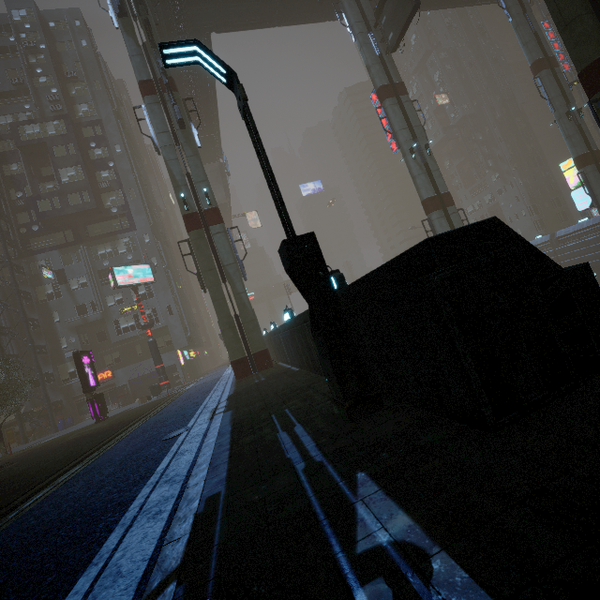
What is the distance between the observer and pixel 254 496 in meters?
3.33

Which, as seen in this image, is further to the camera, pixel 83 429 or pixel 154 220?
pixel 154 220

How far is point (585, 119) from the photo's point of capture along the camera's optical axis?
209 ft

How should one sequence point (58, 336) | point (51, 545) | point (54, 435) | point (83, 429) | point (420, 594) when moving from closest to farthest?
1. point (420, 594)
2. point (51, 545)
3. point (83, 429)
4. point (54, 435)
5. point (58, 336)

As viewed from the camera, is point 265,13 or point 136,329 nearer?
point 265,13

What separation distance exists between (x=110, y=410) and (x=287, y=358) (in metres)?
28.3

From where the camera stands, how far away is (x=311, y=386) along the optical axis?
801 cm

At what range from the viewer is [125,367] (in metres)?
35.9

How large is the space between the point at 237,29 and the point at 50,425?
43.1m

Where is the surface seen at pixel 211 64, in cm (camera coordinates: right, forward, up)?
(-158, 534, 419)

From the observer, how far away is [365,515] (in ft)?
7.88

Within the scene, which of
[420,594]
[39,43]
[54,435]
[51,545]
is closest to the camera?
[420,594]

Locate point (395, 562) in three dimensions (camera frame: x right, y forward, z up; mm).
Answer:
(597, 1881, -1649)

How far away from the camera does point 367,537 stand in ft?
7.11

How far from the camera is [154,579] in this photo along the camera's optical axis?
251 centimetres

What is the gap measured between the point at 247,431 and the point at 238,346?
11.3 meters

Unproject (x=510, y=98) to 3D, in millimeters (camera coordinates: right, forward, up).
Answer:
(42247, 60219, 40365)

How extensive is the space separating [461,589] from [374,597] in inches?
18.8

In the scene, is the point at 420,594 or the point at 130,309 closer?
the point at 420,594

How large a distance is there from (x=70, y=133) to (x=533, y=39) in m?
47.5

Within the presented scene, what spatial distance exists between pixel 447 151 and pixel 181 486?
8257 centimetres

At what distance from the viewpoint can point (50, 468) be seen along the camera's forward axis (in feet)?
32.0

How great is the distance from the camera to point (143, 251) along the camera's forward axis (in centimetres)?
3553
